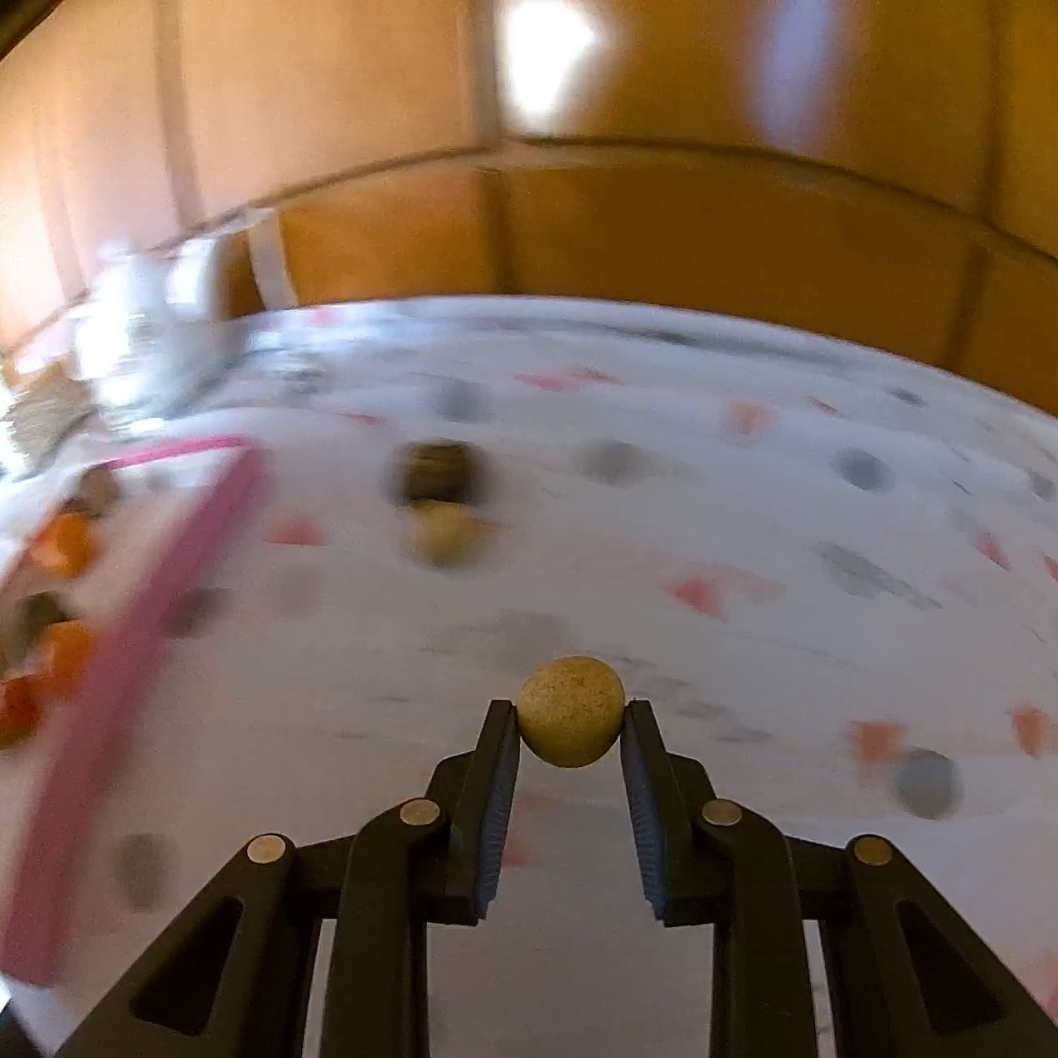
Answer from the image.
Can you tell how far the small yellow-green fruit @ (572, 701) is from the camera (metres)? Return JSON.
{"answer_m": 0.113}
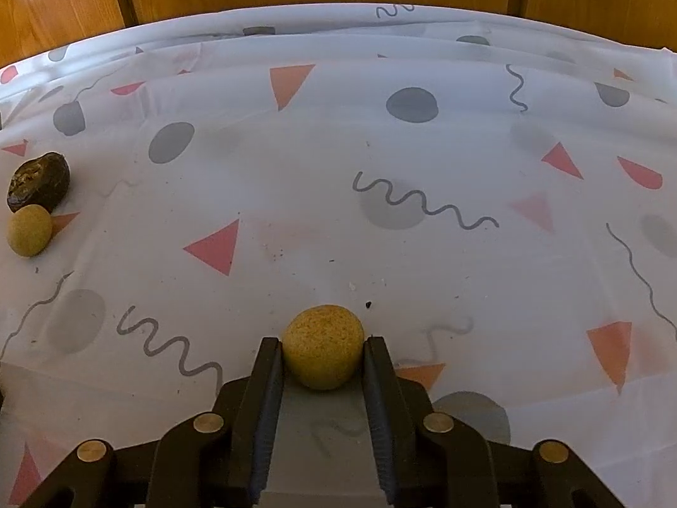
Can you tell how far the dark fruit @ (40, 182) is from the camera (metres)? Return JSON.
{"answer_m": 0.171}
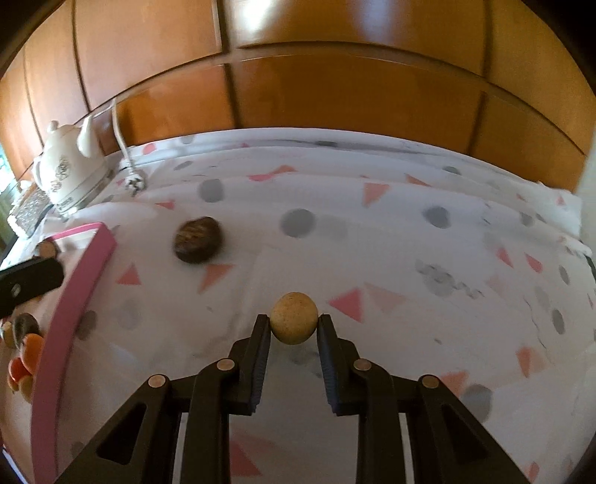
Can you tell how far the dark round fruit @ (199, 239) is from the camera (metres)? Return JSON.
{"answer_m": 0.167}
